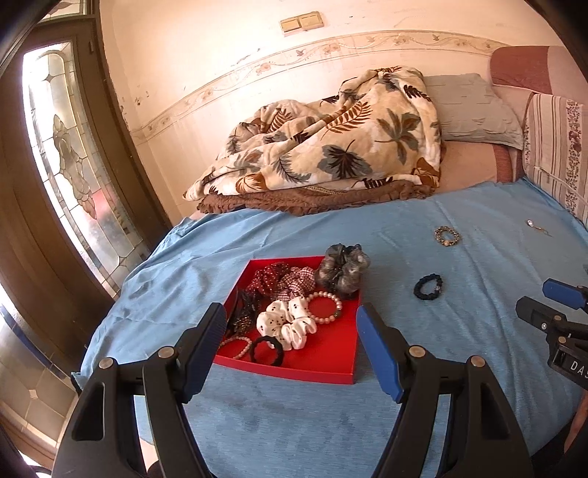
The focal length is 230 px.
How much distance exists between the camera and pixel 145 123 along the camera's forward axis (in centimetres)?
94.9

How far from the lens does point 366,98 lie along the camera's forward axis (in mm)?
563

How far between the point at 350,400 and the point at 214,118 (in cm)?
113.1

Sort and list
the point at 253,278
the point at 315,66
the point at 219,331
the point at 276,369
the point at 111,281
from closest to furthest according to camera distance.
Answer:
the point at 219,331 < the point at 276,369 < the point at 253,278 < the point at 315,66 < the point at 111,281

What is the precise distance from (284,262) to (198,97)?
0.954 metres

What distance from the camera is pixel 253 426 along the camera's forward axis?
218 mm

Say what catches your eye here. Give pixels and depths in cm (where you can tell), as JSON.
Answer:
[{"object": "red tray", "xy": [323, 364], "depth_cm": 27.9}, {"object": "leaf-print blanket", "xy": [331, 140], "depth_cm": 57.0}, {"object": "glazed door", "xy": [63, 166]}, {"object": "gold bead bracelet", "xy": [447, 235]}, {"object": "small silver earring", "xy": [537, 226]}, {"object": "grey scrunchie", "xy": [344, 270], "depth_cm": 33.9}]

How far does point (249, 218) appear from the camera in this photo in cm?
70.2

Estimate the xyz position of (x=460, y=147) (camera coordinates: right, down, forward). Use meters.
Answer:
(0.520, -0.309, 0.506)

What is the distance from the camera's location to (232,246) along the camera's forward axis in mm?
617

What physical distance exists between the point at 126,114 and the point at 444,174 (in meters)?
1.530

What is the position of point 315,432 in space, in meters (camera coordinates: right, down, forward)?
(0.027, 0.218, 0.200)

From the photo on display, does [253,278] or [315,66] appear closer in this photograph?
[253,278]

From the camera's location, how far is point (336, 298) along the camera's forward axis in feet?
1.190

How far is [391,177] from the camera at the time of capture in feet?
1.897

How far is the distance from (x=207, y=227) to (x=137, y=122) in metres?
0.914

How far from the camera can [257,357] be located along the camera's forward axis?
1.028ft

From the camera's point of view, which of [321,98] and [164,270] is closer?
[164,270]
